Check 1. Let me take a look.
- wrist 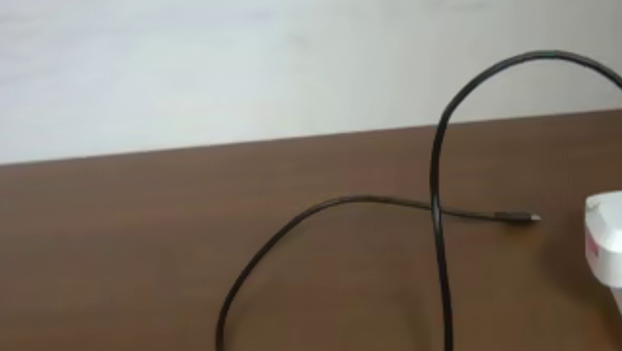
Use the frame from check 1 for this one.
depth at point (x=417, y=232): 452 mm
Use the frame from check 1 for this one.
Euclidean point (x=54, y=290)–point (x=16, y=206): 168 mm
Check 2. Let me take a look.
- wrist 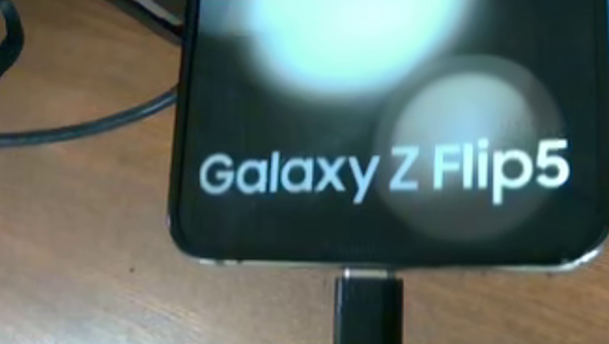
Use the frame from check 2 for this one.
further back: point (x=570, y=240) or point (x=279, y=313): Point (x=279, y=313)
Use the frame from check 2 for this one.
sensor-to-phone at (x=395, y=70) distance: 94 mm
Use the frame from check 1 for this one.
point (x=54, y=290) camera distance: 464 mm
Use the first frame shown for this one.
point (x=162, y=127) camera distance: 655 mm
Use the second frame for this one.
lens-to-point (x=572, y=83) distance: 84 mm
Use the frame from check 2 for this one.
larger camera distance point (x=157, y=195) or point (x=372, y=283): Point (x=157, y=195)
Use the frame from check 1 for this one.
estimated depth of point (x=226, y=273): 446 mm
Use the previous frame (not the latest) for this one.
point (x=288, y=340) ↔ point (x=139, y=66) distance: 358 mm
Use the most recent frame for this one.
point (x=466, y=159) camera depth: 87 mm
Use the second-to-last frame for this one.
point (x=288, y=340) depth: 371 mm
